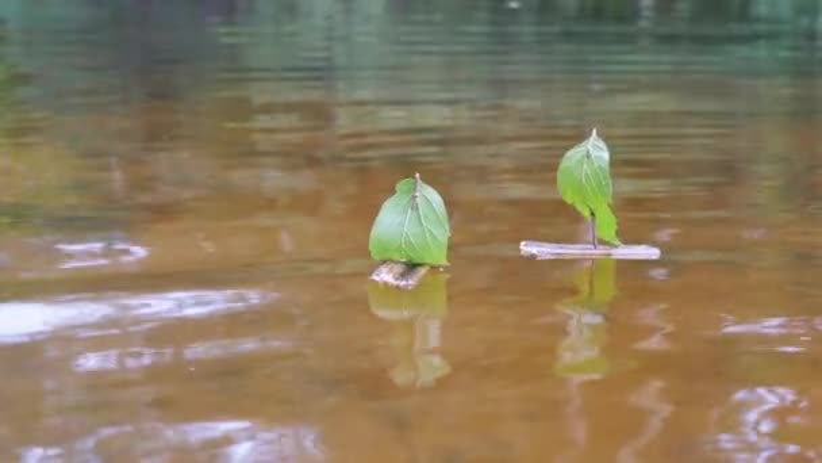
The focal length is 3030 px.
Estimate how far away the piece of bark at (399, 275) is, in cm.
212.5
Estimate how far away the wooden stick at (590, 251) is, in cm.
217.9
